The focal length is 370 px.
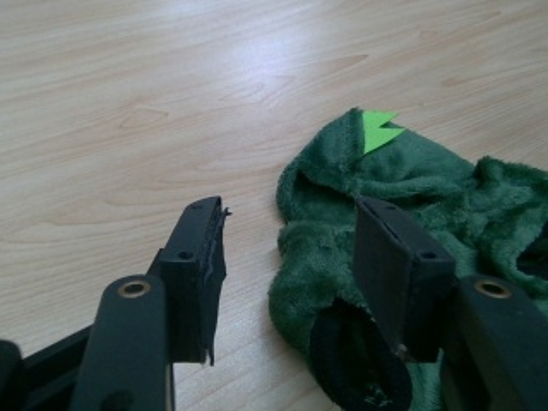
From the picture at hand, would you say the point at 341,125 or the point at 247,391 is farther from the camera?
the point at 341,125

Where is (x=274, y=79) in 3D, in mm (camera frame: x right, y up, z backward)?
(0, 92, -273)

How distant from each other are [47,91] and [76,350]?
0.760 feet

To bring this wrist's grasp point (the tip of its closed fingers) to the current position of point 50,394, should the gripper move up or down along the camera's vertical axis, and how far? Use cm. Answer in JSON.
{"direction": "down", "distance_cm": 2.3}

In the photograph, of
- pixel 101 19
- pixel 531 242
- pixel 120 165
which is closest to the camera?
pixel 531 242

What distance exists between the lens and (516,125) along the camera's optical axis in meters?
0.281

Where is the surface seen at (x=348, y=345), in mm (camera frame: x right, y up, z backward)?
(27, -51, -137)

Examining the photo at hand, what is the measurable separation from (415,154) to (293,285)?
0.111 metres

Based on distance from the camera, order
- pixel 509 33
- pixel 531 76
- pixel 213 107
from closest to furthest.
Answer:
1. pixel 213 107
2. pixel 531 76
3. pixel 509 33

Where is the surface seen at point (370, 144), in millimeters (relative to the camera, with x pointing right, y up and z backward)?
(54, 34, -213)

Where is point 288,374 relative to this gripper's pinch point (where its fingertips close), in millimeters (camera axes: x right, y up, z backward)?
(4, -67, -50)

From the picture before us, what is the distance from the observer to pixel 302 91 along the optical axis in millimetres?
270

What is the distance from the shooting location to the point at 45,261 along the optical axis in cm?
17.5

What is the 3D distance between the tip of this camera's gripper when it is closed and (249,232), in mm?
88

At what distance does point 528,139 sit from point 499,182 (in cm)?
10.2

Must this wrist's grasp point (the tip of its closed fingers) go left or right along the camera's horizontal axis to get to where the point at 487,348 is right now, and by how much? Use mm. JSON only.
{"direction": "right", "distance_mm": 30}

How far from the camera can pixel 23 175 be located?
0.199m

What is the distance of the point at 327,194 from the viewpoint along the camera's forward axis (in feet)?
0.684

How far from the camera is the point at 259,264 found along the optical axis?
191 millimetres

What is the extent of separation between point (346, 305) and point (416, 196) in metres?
0.091

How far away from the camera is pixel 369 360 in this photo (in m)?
0.132

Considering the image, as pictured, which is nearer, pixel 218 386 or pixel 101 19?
pixel 218 386

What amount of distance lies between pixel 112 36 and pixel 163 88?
7.2 centimetres

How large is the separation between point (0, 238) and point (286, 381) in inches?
6.13

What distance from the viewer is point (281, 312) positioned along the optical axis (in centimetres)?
16.0

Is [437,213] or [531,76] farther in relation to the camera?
[531,76]

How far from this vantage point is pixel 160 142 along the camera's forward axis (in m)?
0.225
